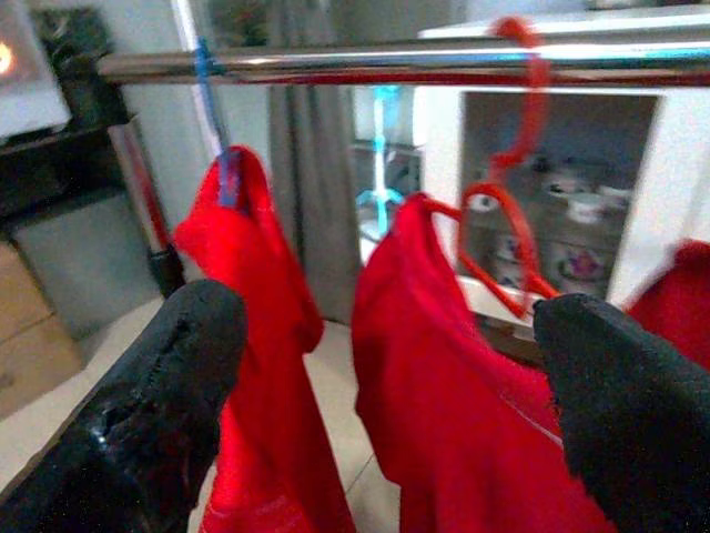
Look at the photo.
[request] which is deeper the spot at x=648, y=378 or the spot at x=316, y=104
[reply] the spot at x=316, y=104
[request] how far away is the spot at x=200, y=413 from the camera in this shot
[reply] 74 mm
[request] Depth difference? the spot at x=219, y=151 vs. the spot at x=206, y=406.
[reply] 308 mm
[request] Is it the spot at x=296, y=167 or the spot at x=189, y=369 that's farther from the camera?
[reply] the spot at x=296, y=167
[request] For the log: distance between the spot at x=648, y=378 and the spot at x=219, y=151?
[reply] 371 mm
